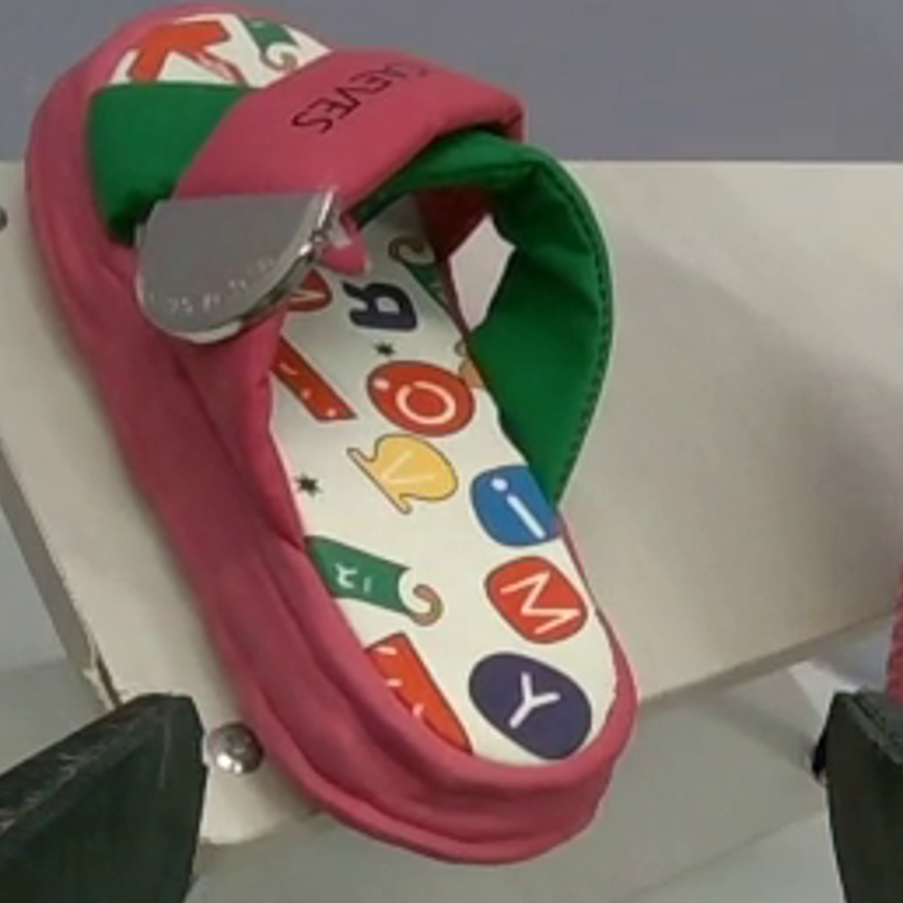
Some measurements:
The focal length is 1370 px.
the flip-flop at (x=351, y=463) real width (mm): 111
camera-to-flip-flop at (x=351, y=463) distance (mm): 292
